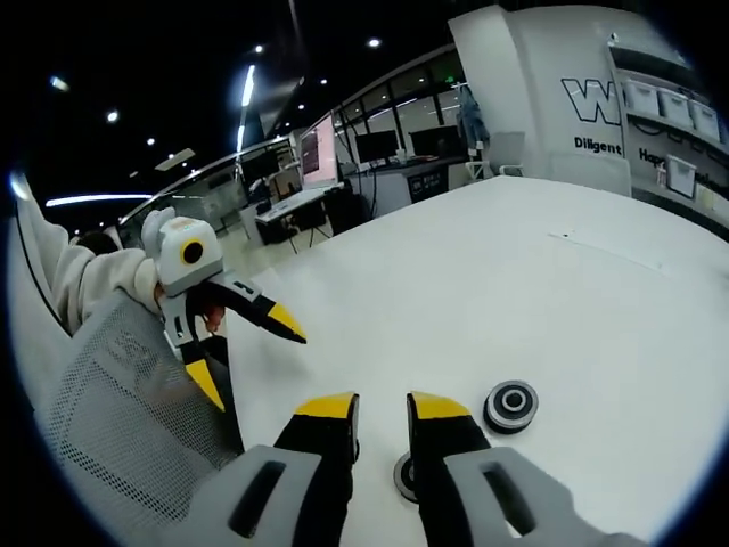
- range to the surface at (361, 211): 265 centimeters
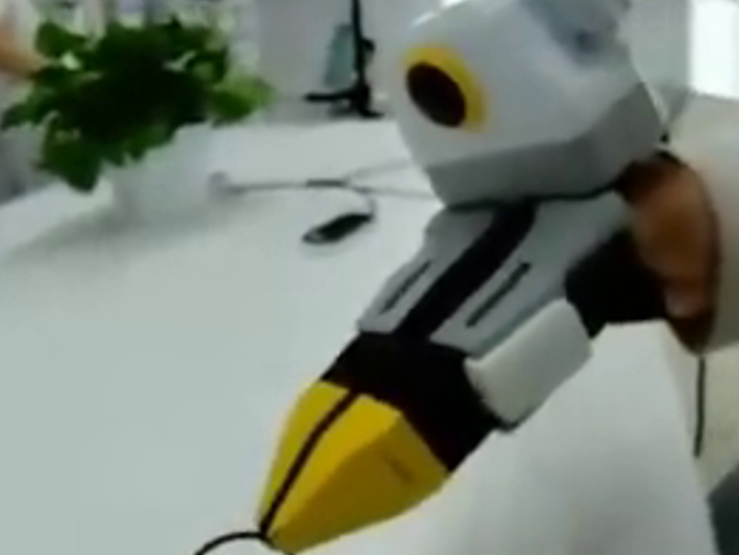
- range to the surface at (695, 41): 429 centimeters
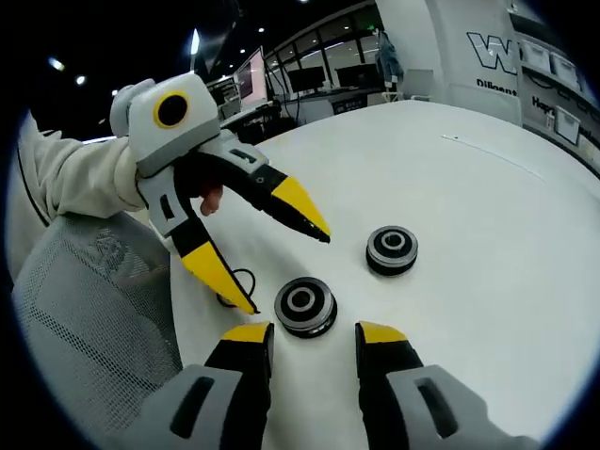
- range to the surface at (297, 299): 13 centimeters
